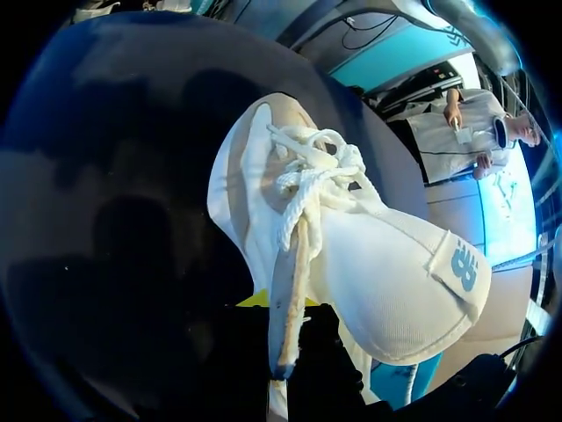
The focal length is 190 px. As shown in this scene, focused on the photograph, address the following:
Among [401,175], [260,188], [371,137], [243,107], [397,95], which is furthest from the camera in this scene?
[397,95]

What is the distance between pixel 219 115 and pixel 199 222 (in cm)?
10.9

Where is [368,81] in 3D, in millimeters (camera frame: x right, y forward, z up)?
(1195, 1792, 1798)

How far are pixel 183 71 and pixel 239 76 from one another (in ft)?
0.236

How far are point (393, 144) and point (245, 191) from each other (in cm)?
52.9

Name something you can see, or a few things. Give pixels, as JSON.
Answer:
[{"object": "laces", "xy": [309, 171]}, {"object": "tongue", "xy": [413, 281]}]

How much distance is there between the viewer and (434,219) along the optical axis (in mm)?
1394

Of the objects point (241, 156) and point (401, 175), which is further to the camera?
point (401, 175)

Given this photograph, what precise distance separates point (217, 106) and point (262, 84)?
8.3 centimetres

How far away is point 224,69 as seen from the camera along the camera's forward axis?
0.559 feet

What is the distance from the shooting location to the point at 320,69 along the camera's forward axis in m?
0.294

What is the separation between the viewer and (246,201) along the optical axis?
0.121 m

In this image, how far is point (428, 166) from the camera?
720mm

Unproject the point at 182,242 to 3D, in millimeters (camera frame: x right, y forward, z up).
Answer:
(-75, 129, -21)

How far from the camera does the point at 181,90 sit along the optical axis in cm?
13.9

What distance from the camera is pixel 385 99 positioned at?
187.4 centimetres

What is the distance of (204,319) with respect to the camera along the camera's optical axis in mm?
126

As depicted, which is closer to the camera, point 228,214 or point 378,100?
point 228,214
